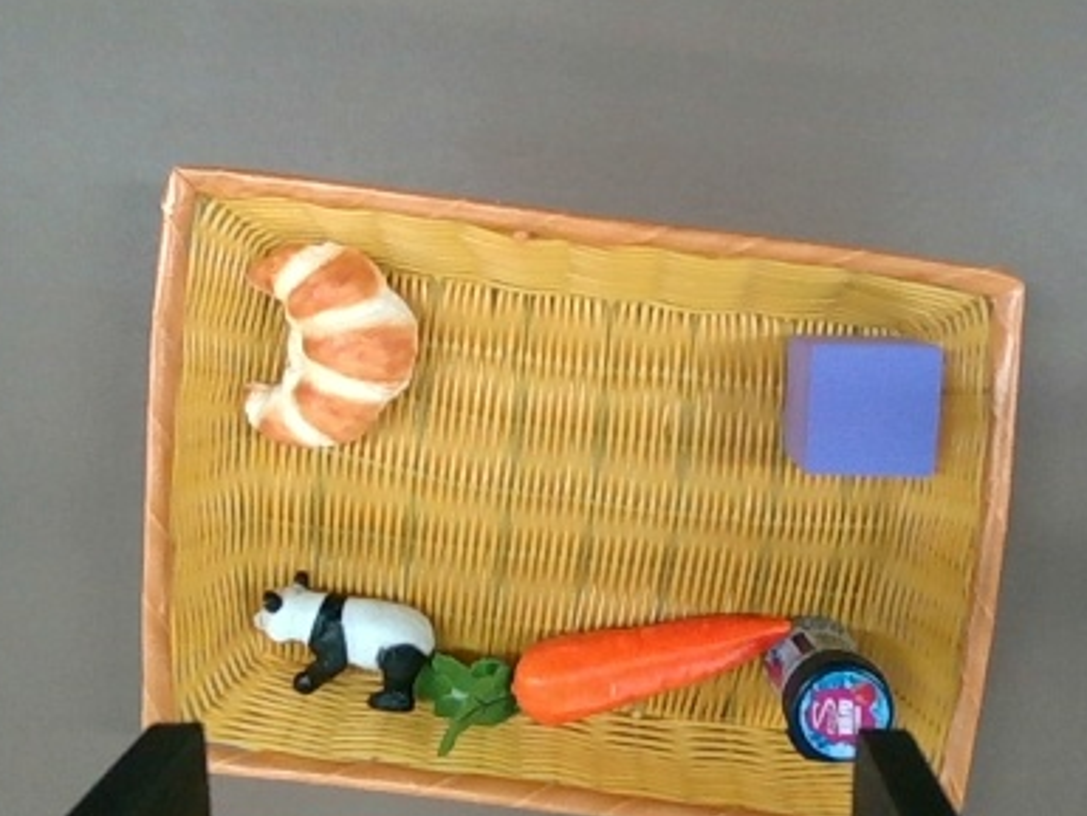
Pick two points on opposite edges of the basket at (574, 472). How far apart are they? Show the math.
Real size: about 39.6 cm
Opposite edges: (147, 461), (996, 565)
Apparent size = sqrt((996 - 147)^2 + (565 - 461)^2) = 855 px
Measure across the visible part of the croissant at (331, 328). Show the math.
Real size: about 9.6 cm
Opposite edges: (329, 445), (334, 244)
Apparent size = sqrt((334 - 329)^2 + (445 - 244)^2) = 201 px
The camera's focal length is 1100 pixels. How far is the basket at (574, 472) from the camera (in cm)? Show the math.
Depth = focal length * real size / apparent size = 1100 * 39.6 / 855 = 50.9 cm
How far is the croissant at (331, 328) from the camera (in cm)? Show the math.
Depth = focal length * real size / apparent size = 1100 * 9.6 / 201 = 52.5 cm
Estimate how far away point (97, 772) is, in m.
0.584
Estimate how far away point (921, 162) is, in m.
0.554
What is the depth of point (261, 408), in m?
0.531
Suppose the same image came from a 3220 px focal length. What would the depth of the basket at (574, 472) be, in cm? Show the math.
Depth = focal length * real size / apparent size = 3220 * 39.6 / 855 = 149.1 cm
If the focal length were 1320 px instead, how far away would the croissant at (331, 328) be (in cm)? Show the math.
Depth = focal length * real size / apparent size = 1320 * 9.6 / 201 = 63.0 cm
